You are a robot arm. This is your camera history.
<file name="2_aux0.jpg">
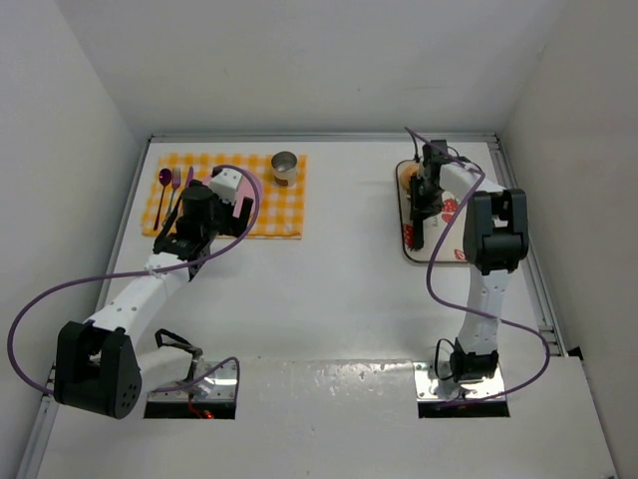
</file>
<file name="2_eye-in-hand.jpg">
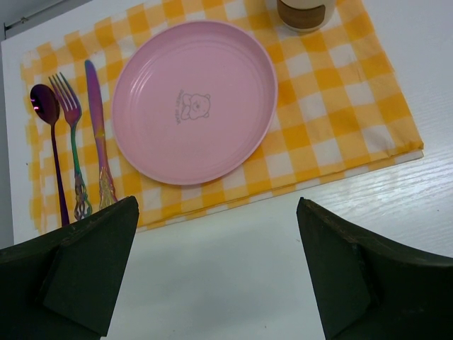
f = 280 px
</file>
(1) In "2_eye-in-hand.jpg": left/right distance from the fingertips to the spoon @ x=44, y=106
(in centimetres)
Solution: 24.7 centimetres left
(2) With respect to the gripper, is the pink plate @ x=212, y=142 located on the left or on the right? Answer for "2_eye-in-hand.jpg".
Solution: Left
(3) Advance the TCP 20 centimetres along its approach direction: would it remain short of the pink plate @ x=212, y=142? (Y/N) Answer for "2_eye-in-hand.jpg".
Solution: N
